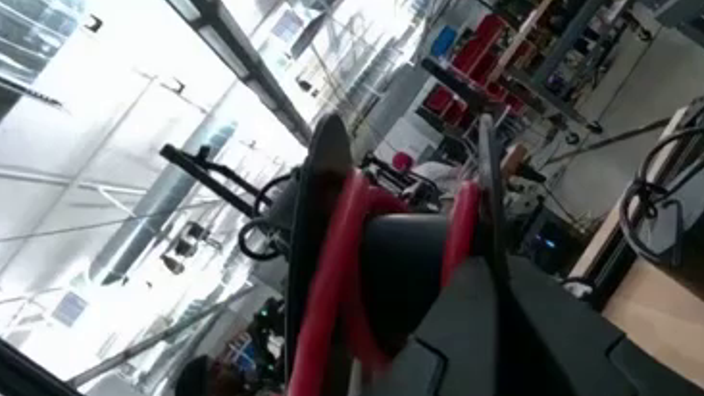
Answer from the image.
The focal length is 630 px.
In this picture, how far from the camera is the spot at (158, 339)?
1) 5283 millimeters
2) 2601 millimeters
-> 1
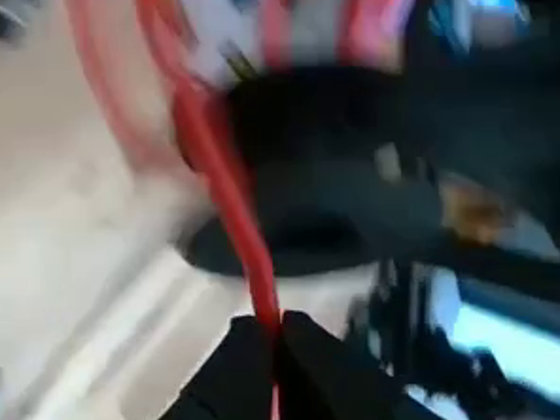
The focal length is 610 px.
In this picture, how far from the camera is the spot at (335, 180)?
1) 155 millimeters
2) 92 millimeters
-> 1
